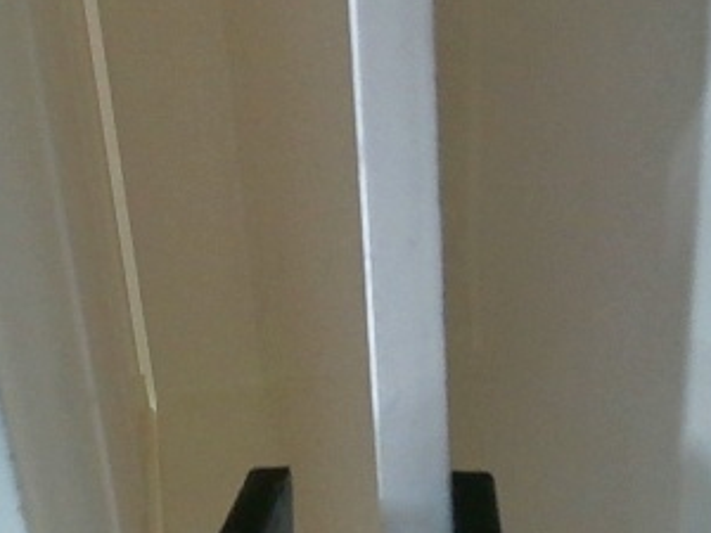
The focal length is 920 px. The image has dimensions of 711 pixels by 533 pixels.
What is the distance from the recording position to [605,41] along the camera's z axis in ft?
0.682

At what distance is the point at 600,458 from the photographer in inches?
10.69

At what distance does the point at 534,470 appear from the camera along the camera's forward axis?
1.031ft

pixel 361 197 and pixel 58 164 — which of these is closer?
pixel 361 197

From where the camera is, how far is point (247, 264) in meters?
0.494

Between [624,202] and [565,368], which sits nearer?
[624,202]

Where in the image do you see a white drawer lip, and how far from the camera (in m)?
(389,294), 0.139 m

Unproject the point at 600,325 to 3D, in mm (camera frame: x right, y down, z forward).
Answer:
(67, 16, 250)

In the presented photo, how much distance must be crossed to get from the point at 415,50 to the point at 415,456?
0.211ft

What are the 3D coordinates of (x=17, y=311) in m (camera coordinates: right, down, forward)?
(-0.054, 0.007, 0.151)

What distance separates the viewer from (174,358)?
0.503 meters

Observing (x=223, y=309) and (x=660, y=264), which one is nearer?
(x=660, y=264)

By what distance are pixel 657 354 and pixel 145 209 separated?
0.318 metres

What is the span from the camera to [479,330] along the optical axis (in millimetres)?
314

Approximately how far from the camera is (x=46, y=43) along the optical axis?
0.608ft

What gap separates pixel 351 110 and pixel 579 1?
0.345 ft

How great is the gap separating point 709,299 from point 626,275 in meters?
0.051

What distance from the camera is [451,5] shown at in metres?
0.258
